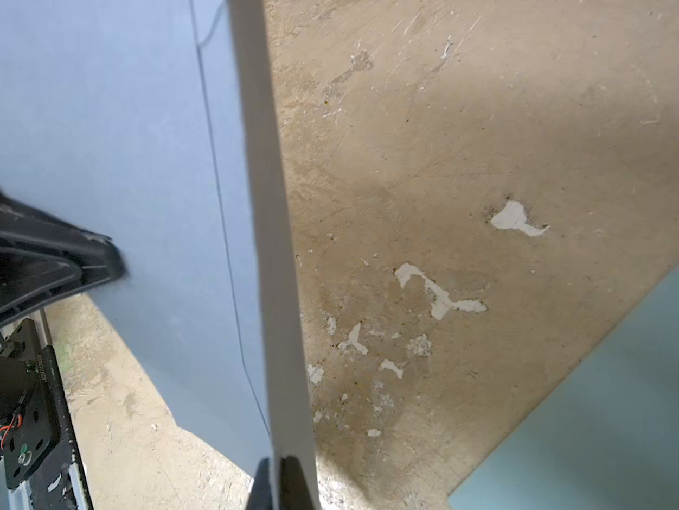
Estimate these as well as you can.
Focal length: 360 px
**Question:** point <478, 83> or point <640, 200> nearer to camera
**Answer:** point <640, 200>

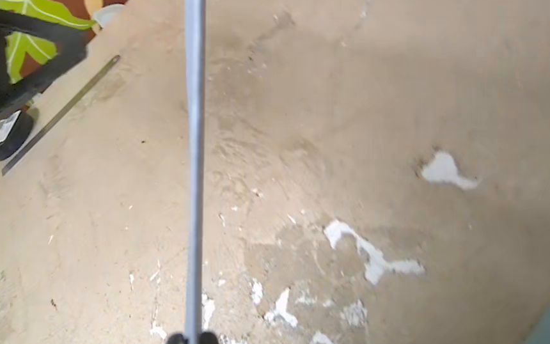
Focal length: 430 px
**Question:** point <469, 265> or point <84, 218> nearer to camera
**Answer:** point <469, 265>

